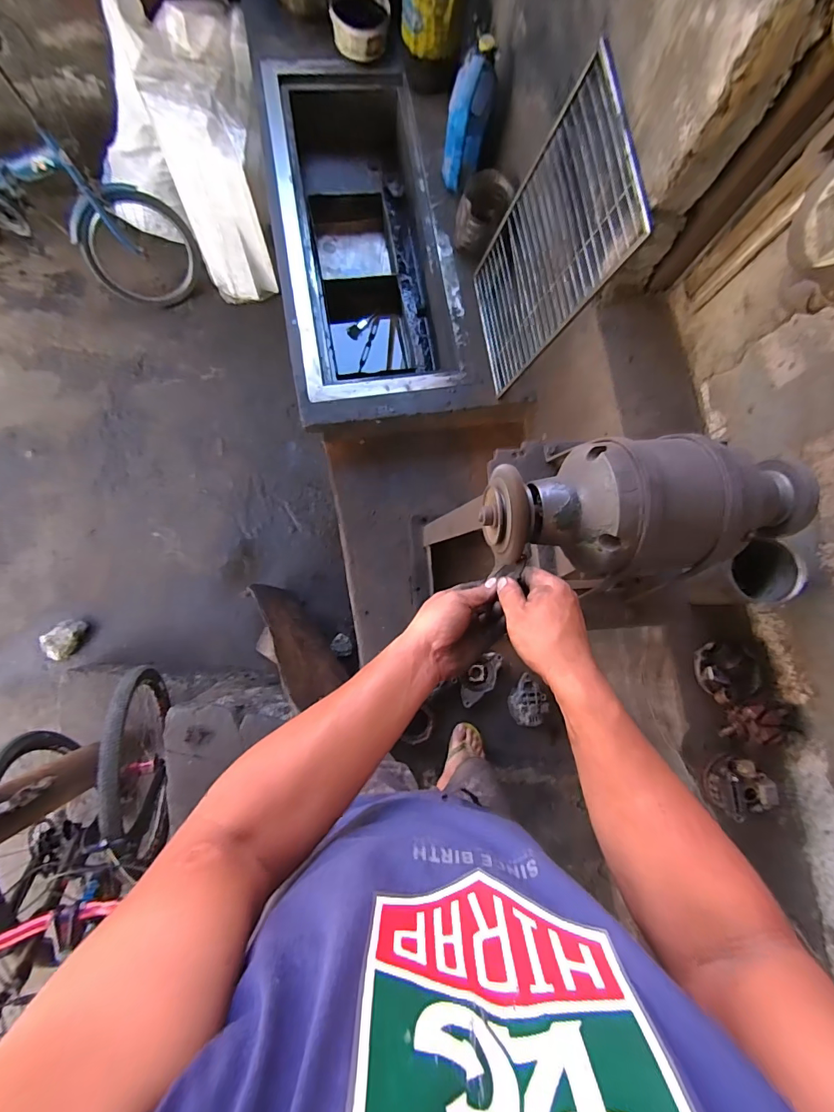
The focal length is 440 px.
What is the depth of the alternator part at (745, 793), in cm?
85.0
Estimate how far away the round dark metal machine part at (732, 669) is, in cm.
92.0
